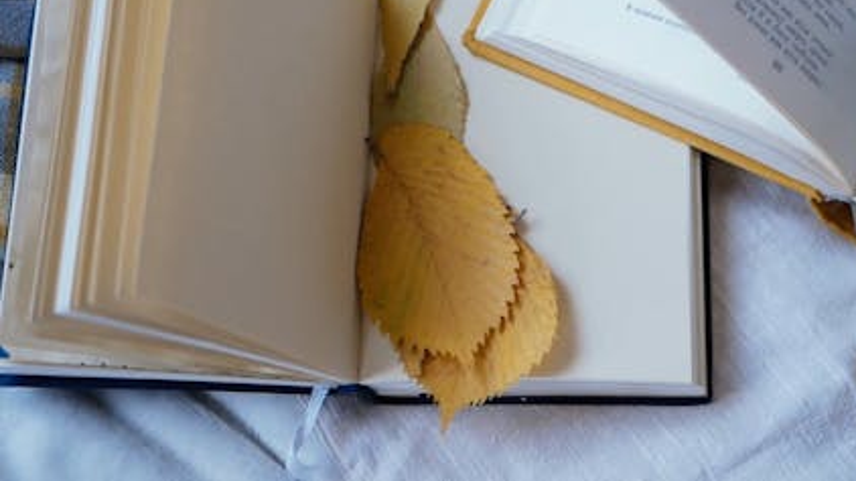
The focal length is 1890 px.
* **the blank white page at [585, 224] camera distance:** 85.2 cm
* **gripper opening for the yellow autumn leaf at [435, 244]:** 7.0 cm
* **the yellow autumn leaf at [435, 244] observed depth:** 84.5 cm
